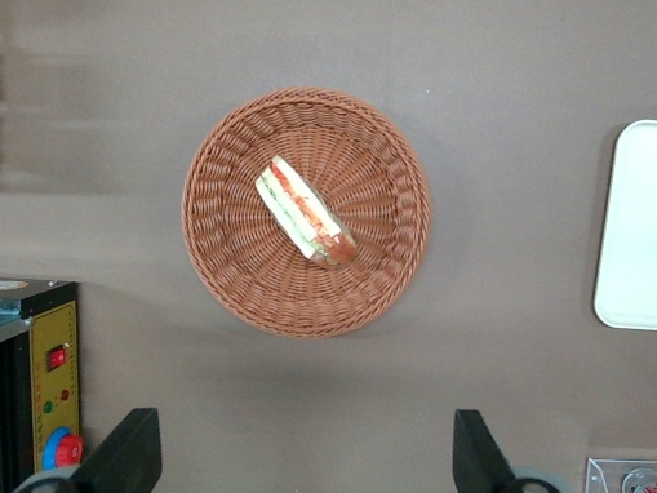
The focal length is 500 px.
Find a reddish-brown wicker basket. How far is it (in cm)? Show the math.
Pixel: (340, 143)
Edge pixels: (305, 88), (305, 336)
Span in pixels = 336 − 88 = 248 px
Actual span ≈ 29.1 cm
Distance = focal length × actual span / span in pixels = 500 × 29.1 / 248 = 58.7 cm
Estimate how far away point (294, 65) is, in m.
0.62
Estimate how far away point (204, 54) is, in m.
0.62
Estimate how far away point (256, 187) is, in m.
0.63
